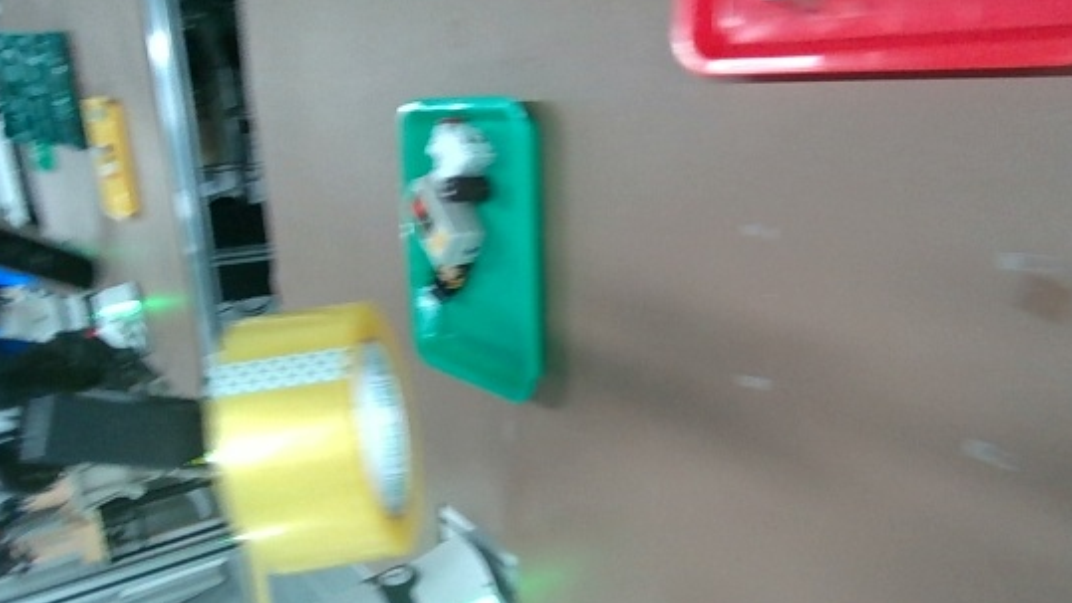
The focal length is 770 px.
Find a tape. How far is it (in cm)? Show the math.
Pixel: (311, 436)
Endpoints: (275, 315), (352, 564)
Size in the image = √((352 − 275)² + (564 − 315)²) = 261 px
True size ≈ 12.6 cm
Depth = focal length × true size / size in the image = 770 × 12.6 / 261 = 37.2 cm
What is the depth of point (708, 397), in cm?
70.0
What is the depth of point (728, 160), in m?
0.628
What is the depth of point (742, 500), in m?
0.695
